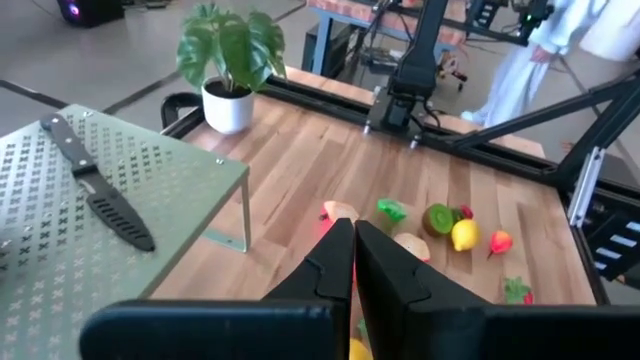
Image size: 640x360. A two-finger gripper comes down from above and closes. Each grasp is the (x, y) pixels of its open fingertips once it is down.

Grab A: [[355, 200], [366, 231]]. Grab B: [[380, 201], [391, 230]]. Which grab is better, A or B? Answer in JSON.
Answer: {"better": "B", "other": "misses"}

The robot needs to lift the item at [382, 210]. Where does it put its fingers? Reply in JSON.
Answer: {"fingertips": [[370, 207], [409, 224]]}

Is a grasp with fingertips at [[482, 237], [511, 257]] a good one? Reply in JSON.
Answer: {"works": true}

